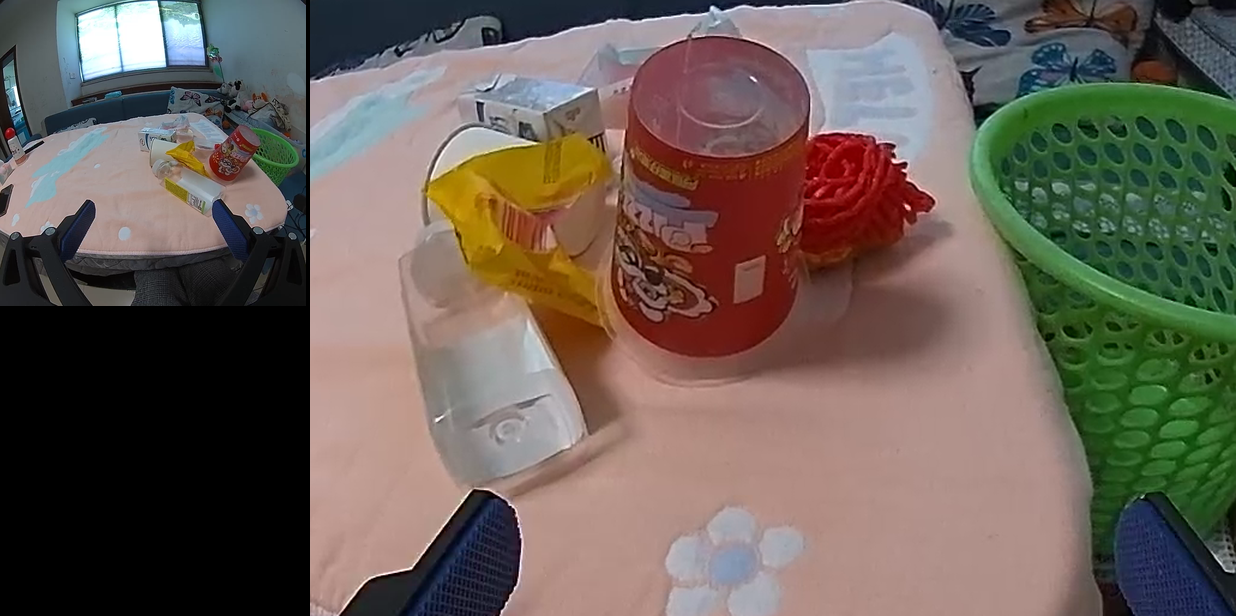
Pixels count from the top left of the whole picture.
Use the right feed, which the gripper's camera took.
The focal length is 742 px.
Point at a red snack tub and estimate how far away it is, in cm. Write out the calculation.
Location: (710, 237)
Endpoints: (618, 197), (801, 217)
Size in the image = √((801 − 618)² + (217 − 197)²) = 184 px
Physical size ≈ 6.0 cm
Depth = focal length × physical size ÷ size in the image = 742 × 6.0 ÷ 184 = 24.2 cm
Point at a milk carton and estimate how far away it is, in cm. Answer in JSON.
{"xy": [529, 112], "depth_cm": 38.4}
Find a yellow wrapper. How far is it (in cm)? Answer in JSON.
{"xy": [523, 225], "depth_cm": 28.9}
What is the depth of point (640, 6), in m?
1.443
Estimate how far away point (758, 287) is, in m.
0.260
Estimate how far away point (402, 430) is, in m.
0.274
